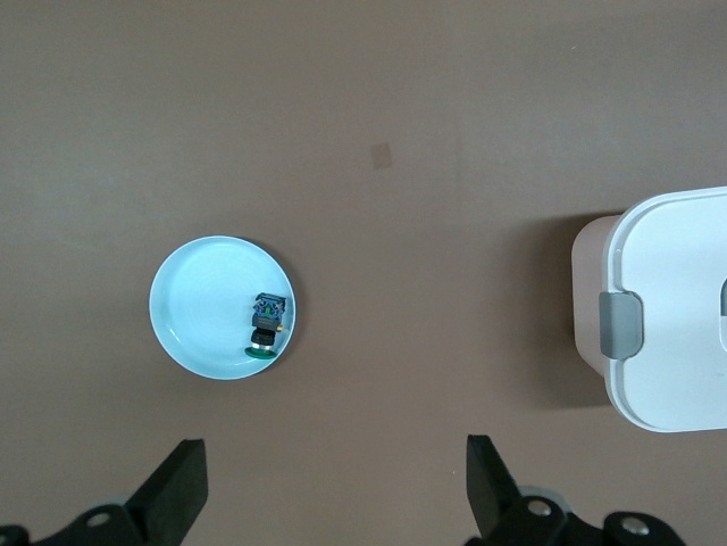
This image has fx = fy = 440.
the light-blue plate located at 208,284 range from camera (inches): 22.2
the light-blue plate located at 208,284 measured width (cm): 18.2
